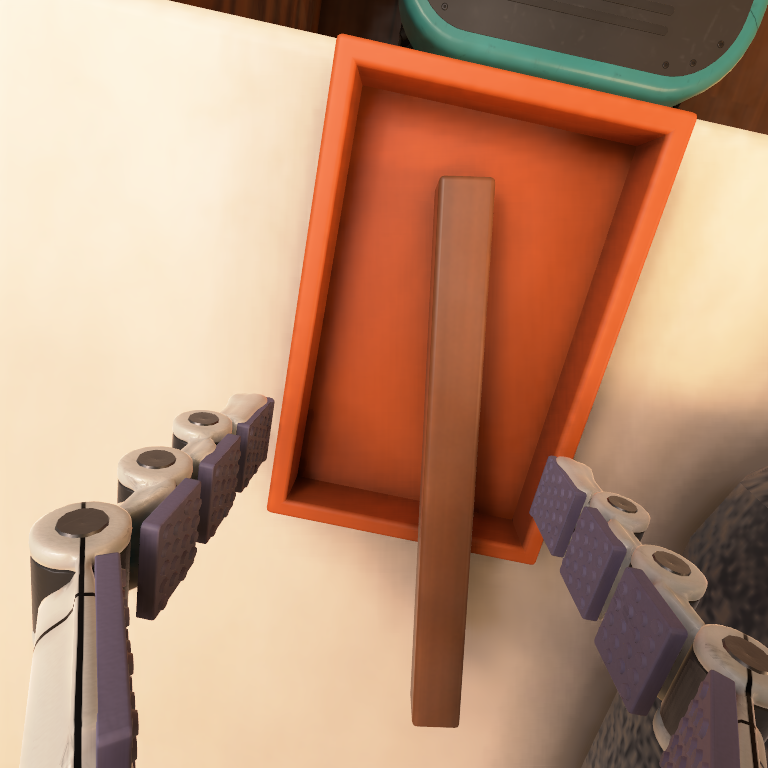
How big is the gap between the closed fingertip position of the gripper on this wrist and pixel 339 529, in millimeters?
108

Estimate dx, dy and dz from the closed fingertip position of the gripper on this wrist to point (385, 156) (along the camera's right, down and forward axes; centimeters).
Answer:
(-0.6, -11.4, 3.3)

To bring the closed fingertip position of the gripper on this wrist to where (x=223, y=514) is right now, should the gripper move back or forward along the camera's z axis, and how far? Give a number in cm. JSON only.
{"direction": "back", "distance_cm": 2.4}

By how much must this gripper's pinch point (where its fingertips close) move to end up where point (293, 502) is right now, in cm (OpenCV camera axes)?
(-4.5, 2.3, 5.6)

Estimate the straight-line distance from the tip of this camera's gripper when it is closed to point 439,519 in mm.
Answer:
47

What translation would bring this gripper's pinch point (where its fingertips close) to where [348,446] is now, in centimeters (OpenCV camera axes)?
(-2.3, 0.1, 7.0)

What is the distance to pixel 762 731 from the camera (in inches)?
3.12

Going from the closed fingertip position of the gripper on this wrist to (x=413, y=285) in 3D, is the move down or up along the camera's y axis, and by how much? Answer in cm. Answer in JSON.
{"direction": "up", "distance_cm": 6.8}

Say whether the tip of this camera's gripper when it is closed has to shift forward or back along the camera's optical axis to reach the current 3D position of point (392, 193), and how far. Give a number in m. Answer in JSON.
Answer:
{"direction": "forward", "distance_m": 0.037}

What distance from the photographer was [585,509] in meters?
0.125

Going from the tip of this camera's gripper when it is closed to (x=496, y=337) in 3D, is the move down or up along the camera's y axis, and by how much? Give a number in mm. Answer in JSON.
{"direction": "up", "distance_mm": 47}

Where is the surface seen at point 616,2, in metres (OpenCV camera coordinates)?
(0.294, -0.482, 0.597)

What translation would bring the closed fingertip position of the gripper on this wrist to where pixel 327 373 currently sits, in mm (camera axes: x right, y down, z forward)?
(-31, -32, 60)

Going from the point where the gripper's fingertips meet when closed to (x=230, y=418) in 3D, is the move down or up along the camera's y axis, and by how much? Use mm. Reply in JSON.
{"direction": "up", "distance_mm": 18}

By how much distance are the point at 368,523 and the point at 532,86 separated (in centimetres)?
17.3

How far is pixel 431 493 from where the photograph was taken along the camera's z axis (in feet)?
0.598

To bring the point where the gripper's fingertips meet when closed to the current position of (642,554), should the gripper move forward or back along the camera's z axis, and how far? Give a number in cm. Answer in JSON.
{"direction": "back", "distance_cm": 4.0}

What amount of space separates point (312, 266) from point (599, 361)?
0.113 m

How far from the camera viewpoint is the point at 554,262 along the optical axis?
0.189 metres

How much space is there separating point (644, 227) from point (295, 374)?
13.6 centimetres
